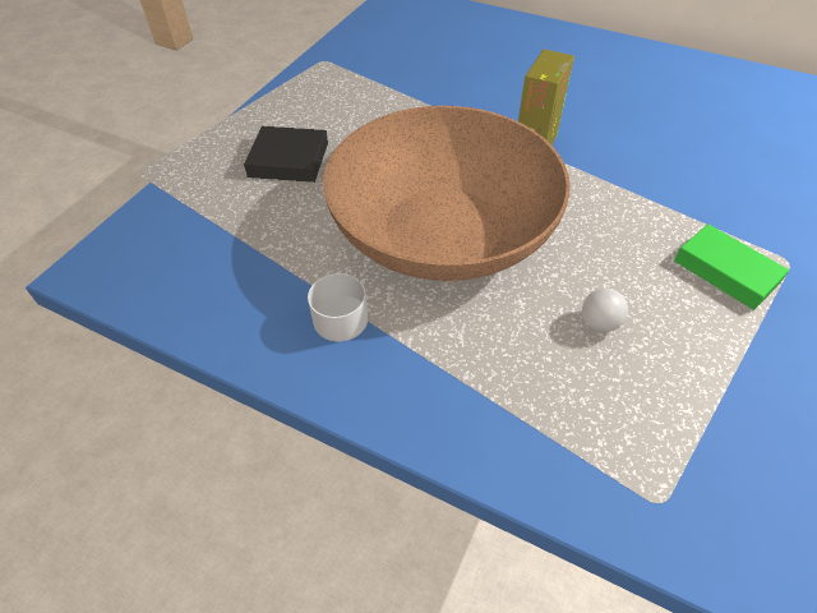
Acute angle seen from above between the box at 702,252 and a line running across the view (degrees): 48°
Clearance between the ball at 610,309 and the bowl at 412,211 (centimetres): 6.1 centimetres
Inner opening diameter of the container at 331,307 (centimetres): 4.9 centimetres
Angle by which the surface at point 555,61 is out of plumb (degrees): 90°
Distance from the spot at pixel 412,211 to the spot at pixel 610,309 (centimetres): 23.7 centimetres
